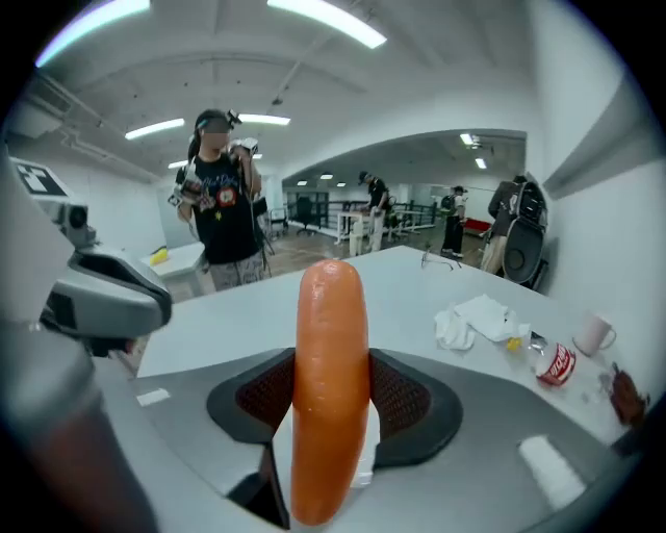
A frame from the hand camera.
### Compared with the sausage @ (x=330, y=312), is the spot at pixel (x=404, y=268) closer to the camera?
nope

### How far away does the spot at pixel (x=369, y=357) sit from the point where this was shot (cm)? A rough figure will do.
~9 cm

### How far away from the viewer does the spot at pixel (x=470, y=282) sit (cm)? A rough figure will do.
~41 cm

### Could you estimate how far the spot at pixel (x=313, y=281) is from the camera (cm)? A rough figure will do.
~10 cm

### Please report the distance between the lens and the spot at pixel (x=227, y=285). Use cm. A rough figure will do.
~79 cm

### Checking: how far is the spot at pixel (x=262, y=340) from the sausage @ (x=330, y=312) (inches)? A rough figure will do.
~9 in

